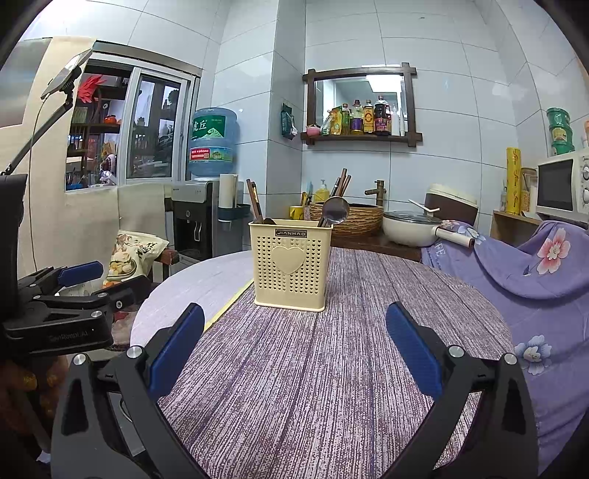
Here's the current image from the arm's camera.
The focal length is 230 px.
Prompt: Based on the photo, is the metal ladle too wide to grip with fingers that open to 0.9 inches?
A) Yes B) No
Response: A) Yes

Prompt: Which way along the image's horizontal axis does the pot at [409, 228] need to go to meet the cream perforated utensil holder at [291, 250]? Select left or right.
A) right B) left
Response: B) left

Prompt: If the robot picked up the cream perforated utensil holder at [291, 250] and carried it to the pot at [409, 228], would that object end up farther from the camera or closer to it than where it started?
A) farther B) closer
Response: A) farther

